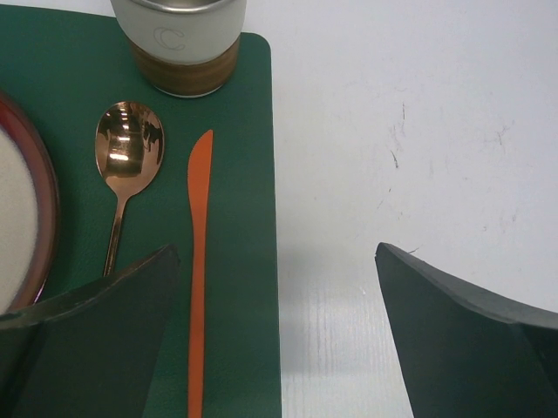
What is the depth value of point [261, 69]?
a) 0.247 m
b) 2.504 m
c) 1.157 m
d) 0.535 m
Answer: a)
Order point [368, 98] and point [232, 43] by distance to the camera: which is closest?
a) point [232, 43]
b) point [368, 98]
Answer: a)
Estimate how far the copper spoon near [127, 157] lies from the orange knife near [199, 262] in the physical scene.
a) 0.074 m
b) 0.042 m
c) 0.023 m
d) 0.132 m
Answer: a)
